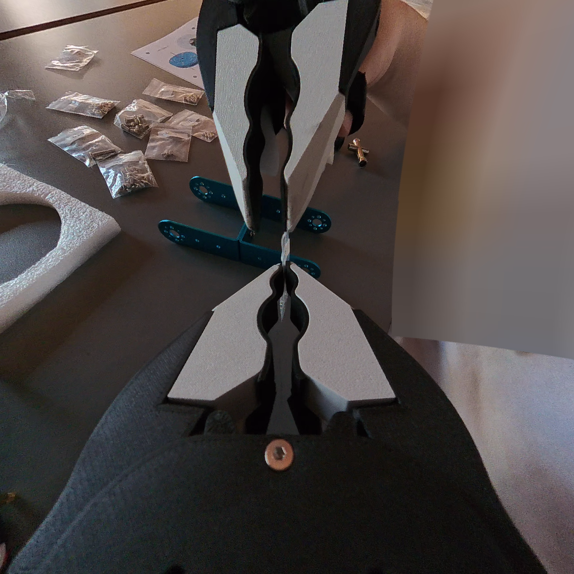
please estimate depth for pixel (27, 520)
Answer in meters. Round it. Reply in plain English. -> Pixel (27, 520) appears at a camera distance of 0.11m.
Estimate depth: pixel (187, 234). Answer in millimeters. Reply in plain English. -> From the viewpoint of this photo, pixel (187, 234) is 185mm away.
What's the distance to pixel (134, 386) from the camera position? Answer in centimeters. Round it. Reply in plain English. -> The camera is separated from pixel (134, 386) by 7cm.
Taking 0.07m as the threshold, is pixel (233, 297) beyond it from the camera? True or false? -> true
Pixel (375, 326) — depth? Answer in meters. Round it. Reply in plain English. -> Pixel (375, 326) lies at roughly 0.09m from the camera.
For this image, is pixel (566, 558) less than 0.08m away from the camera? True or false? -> false
